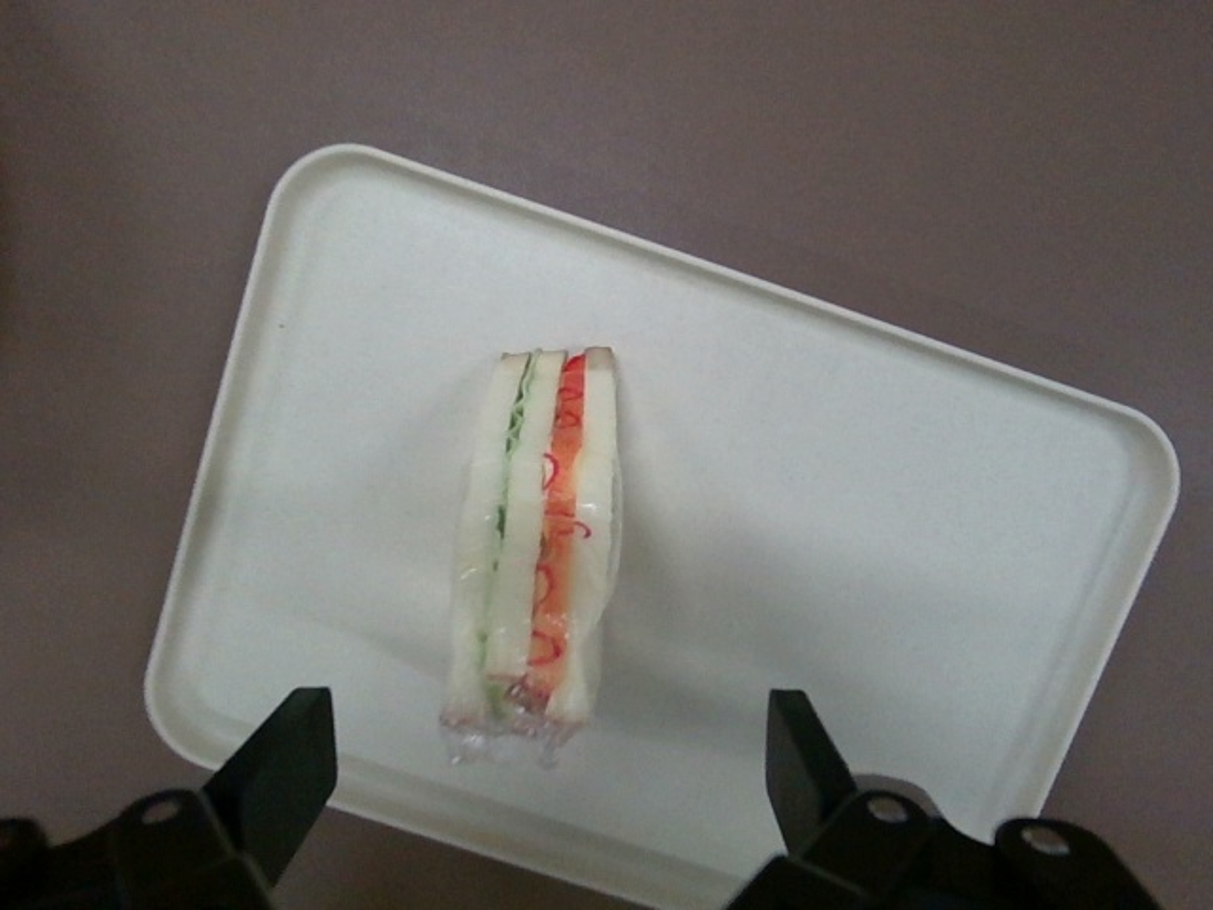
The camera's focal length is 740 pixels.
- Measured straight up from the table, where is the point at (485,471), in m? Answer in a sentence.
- Its height is 0.05 m.
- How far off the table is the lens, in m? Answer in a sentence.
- It's 0.30 m up.
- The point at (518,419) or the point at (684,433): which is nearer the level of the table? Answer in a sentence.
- It's the point at (684,433).
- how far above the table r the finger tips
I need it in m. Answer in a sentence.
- The tips are 0.15 m up.
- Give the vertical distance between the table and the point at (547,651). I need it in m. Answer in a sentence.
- Its height is 0.09 m.
